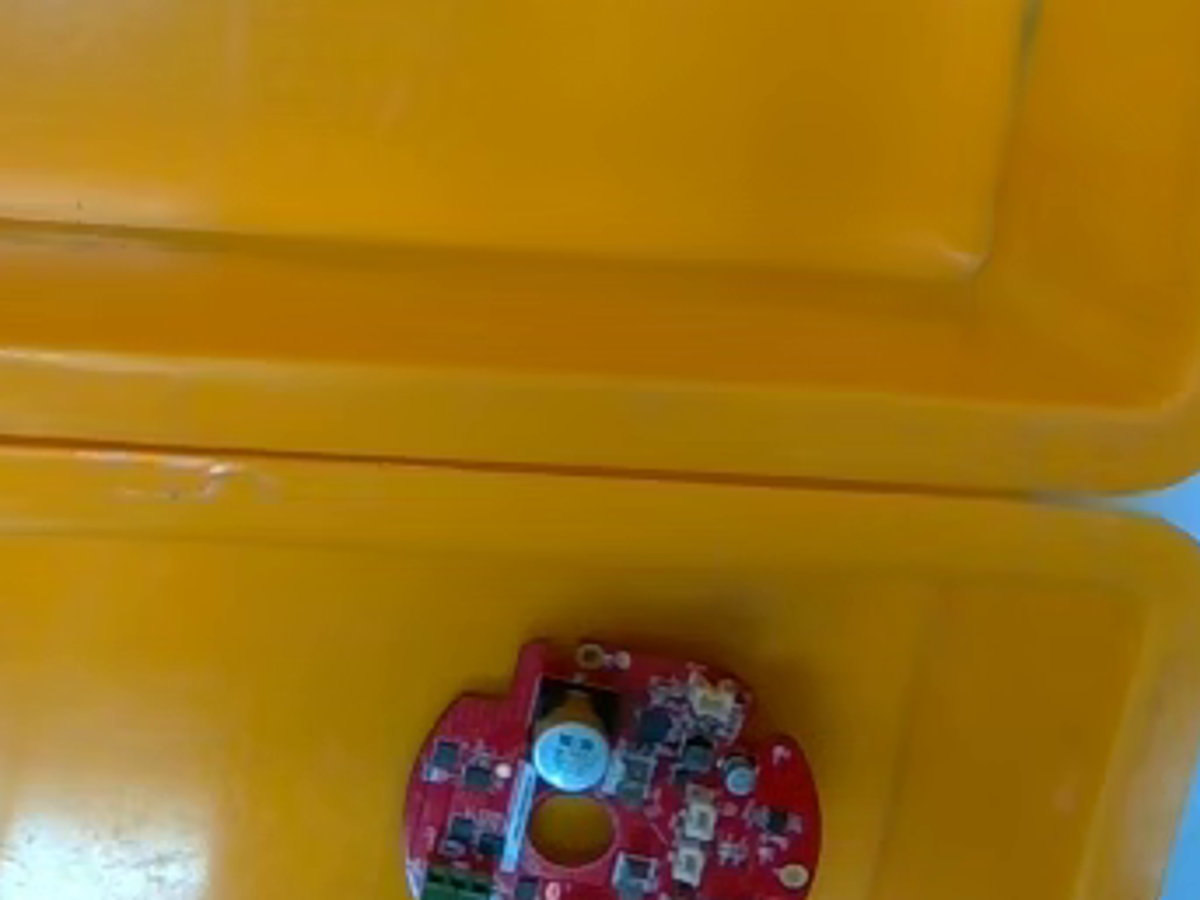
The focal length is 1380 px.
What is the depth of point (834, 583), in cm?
29.8
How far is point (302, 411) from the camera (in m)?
0.21
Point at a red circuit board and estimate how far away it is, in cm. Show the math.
Position in the image: (694, 768)
Opposite edges: (421, 758), (803, 896)
Size in the image = sqrt((803 - 421)^2 + (896 - 758)^2) = 406 px
True size: about 9.0 cm
Depth = focal length * true size / size in the image = 1380 * 9.0 / 406 = 30.6 cm
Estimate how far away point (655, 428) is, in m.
0.22
